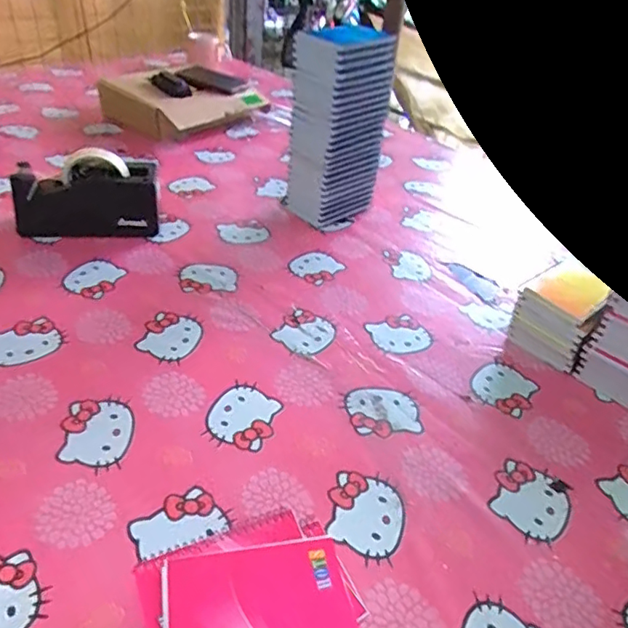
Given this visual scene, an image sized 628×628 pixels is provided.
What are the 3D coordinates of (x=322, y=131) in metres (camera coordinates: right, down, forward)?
(0.012, -0.272, 0.820)

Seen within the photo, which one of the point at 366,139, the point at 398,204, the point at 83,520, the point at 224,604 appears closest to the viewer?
the point at 224,604

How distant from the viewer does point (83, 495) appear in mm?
501

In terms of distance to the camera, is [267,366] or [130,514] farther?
[267,366]

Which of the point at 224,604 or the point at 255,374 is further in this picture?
the point at 255,374

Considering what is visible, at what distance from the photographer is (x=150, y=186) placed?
0.82 meters

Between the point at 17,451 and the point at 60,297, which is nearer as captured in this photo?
the point at 17,451

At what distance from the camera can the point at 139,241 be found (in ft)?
2.76

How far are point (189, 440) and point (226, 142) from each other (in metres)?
0.80

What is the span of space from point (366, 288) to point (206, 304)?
230 mm

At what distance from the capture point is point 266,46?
2.01 meters

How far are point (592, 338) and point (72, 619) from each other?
60.0cm

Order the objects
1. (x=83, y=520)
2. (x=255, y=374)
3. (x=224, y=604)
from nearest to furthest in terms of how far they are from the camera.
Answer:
(x=224, y=604) < (x=83, y=520) < (x=255, y=374)

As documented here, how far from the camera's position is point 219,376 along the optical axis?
0.63 metres

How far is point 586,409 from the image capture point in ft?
2.12

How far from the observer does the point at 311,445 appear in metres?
0.57

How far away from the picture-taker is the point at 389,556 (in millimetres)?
484

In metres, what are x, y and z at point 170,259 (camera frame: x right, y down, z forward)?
(-0.209, -0.079, 0.799)

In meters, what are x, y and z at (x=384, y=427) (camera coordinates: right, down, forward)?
(0.076, 0.123, 0.599)

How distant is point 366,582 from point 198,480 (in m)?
0.18

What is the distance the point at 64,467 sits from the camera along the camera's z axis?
20.39 inches

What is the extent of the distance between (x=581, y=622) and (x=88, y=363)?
0.55 meters

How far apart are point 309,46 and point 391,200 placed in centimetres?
34.2
